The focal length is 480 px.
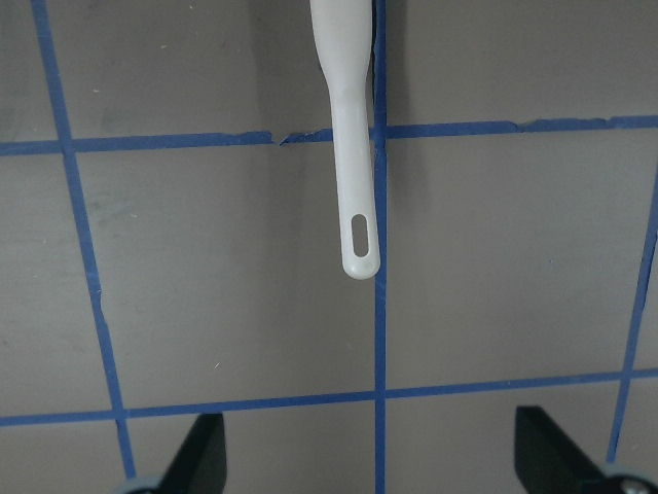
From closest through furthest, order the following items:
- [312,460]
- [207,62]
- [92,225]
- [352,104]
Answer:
[352,104] → [207,62] → [92,225] → [312,460]

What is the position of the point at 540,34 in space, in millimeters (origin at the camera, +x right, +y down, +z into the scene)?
(156, -159, 353)

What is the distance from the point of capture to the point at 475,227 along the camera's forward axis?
397mm

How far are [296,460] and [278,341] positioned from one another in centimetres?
13.0

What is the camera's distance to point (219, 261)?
15.45 inches

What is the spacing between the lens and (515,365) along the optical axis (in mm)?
443

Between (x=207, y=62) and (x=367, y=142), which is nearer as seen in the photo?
(x=367, y=142)

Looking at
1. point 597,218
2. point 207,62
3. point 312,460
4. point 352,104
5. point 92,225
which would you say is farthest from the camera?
point 312,460

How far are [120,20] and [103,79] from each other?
0.142 ft

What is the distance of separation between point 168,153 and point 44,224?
0.114 meters

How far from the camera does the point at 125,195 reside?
1.215ft

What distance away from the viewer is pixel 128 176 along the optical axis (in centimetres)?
36.6

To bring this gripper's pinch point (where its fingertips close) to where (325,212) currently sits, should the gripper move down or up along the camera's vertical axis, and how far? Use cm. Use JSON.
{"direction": "up", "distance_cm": 8.7}

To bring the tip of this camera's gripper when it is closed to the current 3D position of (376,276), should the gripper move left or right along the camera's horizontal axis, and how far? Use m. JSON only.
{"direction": "right", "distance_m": 0.027}

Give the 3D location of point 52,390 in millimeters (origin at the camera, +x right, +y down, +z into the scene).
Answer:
(-244, 125, 419)

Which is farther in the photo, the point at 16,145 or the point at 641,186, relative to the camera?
the point at 641,186

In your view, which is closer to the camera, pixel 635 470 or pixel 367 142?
pixel 367 142

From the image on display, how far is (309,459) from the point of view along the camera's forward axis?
0.460 metres

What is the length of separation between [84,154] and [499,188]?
12.77 inches

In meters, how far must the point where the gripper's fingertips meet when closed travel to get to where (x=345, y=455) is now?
0.333

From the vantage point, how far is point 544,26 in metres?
0.352

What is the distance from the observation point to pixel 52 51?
33.6cm

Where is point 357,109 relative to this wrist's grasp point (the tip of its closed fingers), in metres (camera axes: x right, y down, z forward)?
(0.005, -0.145, 0.140)

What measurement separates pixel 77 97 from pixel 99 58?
0.107 feet

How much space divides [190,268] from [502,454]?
35.2 cm

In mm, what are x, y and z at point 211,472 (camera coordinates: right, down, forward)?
(-32, 61, 129)

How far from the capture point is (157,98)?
350mm
